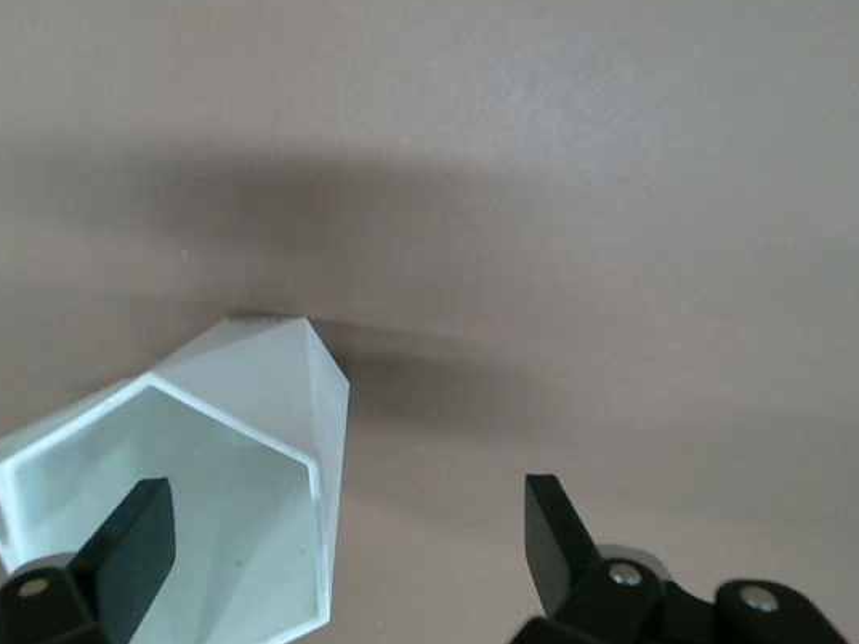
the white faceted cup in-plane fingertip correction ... 2.5 centimeters left, 2.6 centimeters up
